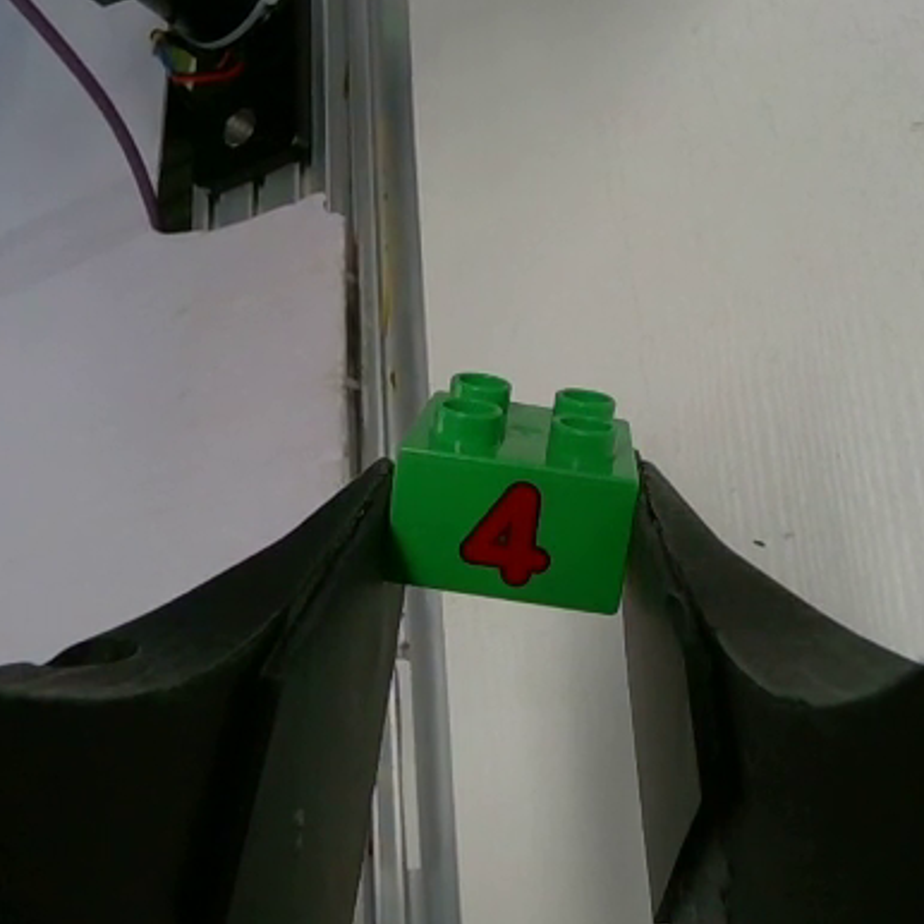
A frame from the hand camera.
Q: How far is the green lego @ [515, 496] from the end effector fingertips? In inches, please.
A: About 1.1 inches
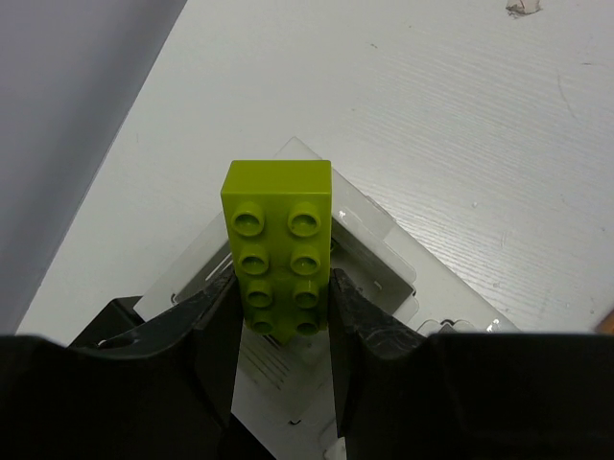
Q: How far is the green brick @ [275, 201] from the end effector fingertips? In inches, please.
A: About 1.9 inches
